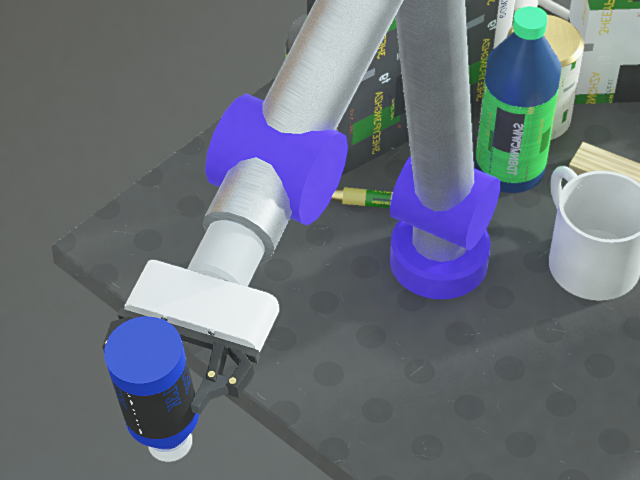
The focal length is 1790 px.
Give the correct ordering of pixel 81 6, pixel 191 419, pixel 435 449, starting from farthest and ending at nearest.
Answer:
pixel 81 6
pixel 435 449
pixel 191 419

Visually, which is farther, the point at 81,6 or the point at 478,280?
the point at 81,6

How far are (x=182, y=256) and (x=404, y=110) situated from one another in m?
0.260

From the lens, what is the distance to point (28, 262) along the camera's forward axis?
246.9 cm

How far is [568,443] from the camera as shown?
1546mm

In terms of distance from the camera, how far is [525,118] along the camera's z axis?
165.3 cm

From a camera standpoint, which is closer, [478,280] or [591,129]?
[478,280]

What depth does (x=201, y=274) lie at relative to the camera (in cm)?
119.5

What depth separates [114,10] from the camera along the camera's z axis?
2800 millimetres

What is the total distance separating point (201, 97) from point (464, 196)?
117.3cm

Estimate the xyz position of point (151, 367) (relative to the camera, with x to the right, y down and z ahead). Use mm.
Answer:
(-104, 78, 1101)

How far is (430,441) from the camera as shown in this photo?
5.068ft

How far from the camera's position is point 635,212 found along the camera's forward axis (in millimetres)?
1652

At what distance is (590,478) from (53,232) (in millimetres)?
1172

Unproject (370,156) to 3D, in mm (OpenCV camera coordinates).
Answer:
(49, -82, 1750)

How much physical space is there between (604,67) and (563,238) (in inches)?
9.39

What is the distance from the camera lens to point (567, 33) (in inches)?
67.63
